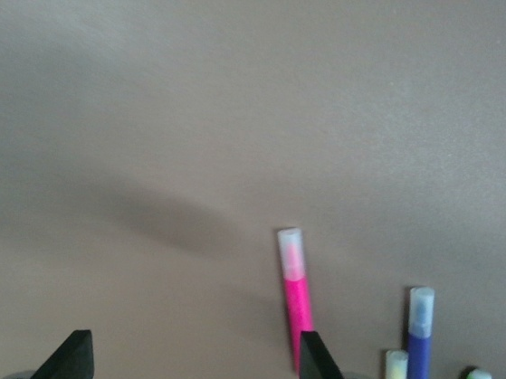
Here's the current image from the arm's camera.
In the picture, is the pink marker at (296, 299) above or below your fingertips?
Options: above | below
above
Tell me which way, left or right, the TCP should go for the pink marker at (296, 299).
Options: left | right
right
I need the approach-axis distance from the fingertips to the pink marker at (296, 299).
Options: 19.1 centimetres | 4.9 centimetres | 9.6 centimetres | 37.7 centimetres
9.6 centimetres
